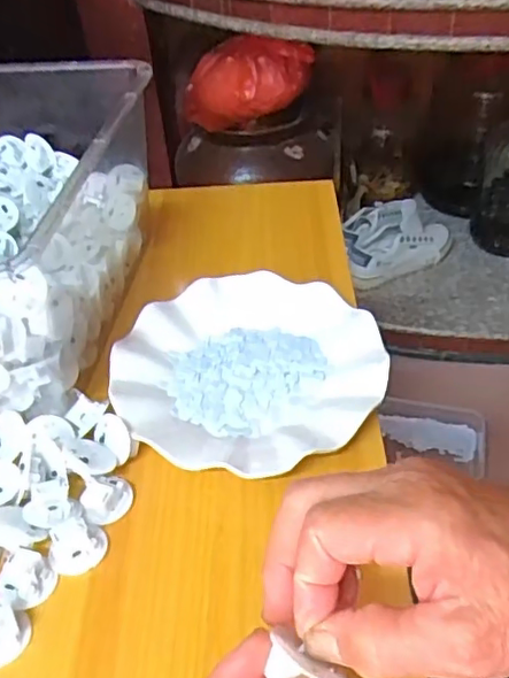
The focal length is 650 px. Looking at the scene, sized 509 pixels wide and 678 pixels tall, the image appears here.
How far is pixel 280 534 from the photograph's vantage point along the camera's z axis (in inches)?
10.17

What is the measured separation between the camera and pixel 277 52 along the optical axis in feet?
3.609

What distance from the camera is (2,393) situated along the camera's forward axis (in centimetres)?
41.1

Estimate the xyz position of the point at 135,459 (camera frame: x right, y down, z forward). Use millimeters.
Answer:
(-76, 77, 409)

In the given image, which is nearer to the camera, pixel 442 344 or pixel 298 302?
pixel 298 302

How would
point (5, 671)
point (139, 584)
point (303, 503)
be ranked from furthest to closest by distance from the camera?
point (139, 584) → point (5, 671) → point (303, 503)

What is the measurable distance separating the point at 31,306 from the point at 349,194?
1161mm

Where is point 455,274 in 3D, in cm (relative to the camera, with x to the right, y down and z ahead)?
(39.0, -12.4, 127.5)

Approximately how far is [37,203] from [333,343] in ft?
0.940

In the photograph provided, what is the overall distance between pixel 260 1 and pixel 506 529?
0.910 m

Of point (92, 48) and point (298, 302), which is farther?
point (92, 48)

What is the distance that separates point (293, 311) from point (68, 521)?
221 mm

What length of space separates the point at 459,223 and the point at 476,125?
19.3 cm

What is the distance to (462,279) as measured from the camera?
1.262 meters

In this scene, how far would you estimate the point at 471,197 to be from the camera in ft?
4.497

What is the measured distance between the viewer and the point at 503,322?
1171 millimetres

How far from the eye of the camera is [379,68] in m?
1.217

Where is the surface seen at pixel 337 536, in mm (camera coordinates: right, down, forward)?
(30, 71, 230)

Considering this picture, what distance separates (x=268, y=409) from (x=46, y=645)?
0.192 metres

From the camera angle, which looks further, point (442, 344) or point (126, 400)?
point (442, 344)

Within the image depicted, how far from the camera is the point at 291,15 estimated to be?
0.921 m

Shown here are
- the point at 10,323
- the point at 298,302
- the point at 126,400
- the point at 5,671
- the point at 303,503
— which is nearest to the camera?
the point at 303,503

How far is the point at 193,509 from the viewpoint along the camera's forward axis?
38.7cm
